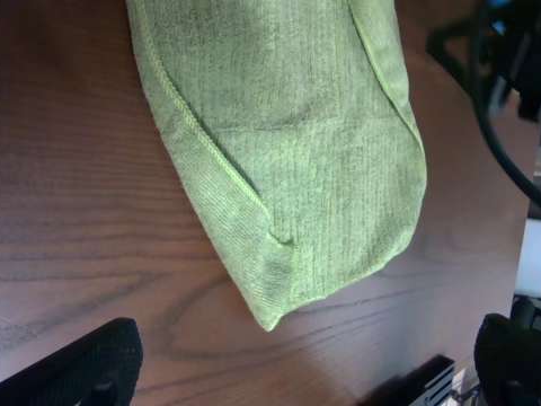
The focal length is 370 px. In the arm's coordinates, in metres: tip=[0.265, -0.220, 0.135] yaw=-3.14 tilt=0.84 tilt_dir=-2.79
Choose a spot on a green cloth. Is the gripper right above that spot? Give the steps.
Green cloth: pixel (274, 79)
Spot straight below the gripper: (103, 227)
Offset right in the picture ≈ 0.117 m
Offset up in the picture ≈ 0.087 m
Picture right, in the arm's axes = (cos(yaw), sin(yaw)) = (cos(-3.14), sin(-3.14)) = (-1.000, -0.002)
Picture up, in the arm's axes = (-sin(yaw), cos(yaw)) = (0.002, -1.000)
Move = offset right * picture right + offset up * picture up = 0.117 * (-1.000, -0.002) + 0.087 * (0.002, -1.000) = (-0.117, -0.087) m
Target = tip + move = (0.265, -0.220) + (-0.117, -0.087) = (0.148, -0.307) m
Length of the move = sqrt((-0.117)^2 + (-0.087)^2) = 0.146 m
Lined up (within 0.02 m)? 0.146 >= 0.02, so no
